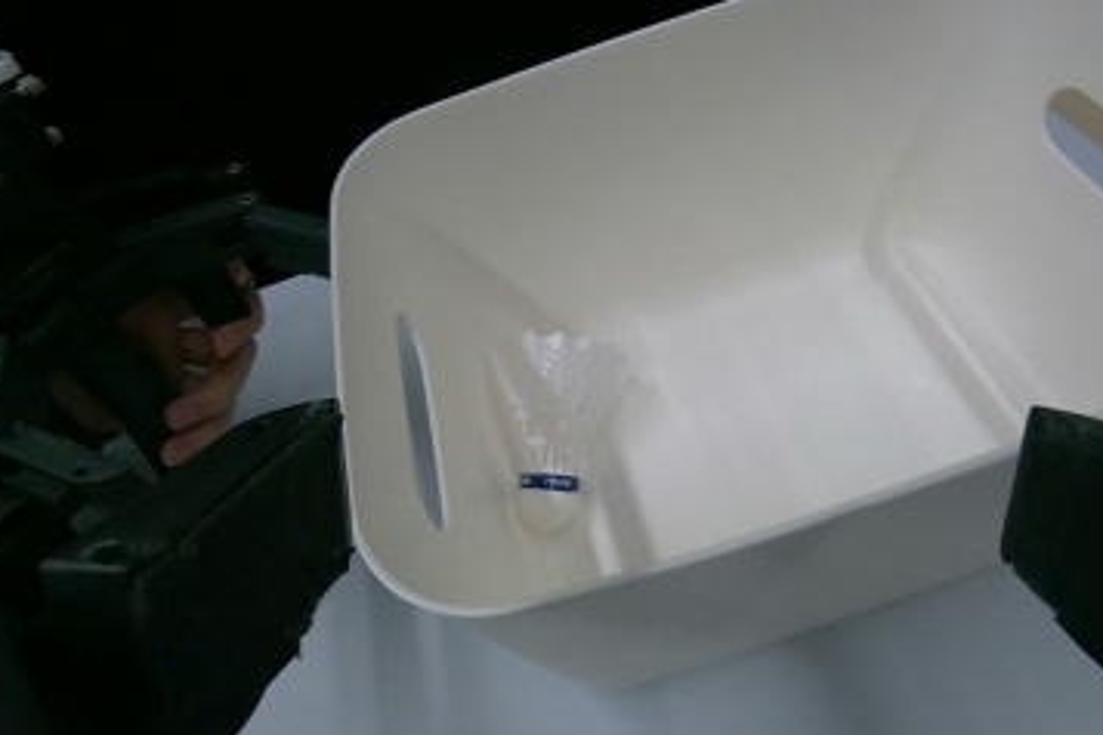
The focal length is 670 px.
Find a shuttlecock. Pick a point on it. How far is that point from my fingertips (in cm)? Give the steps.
Where the fingertips would meet: pixel (660, 409), depth ≈ 11.2 cm
Shuttlecock: pixel (560, 369), depth ≈ 30.7 cm
Ahead = object depth - fingertip depth = 30.7 - 11.2 = 19.5 cm
Right of the fingertips ≈ -3.0 cm
Down from the fingertips ≈ -0.7 cm
Total distance = √(ahead² + right² + down²) = √(19.5² + (-3.0)² + (-0.7)²) = 19.7 cm
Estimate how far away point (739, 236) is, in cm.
33.4
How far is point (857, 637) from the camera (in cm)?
25.5
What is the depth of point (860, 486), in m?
0.29
